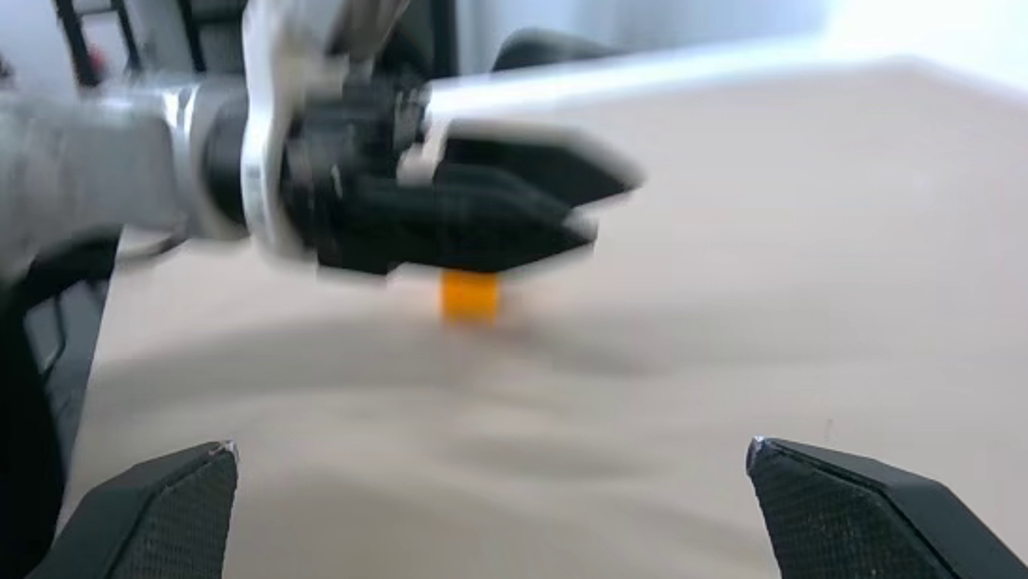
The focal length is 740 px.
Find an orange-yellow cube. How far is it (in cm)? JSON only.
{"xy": [467, 294], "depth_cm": 39.0}
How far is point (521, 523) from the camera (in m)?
0.283
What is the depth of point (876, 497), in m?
0.076
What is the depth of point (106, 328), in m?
0.440
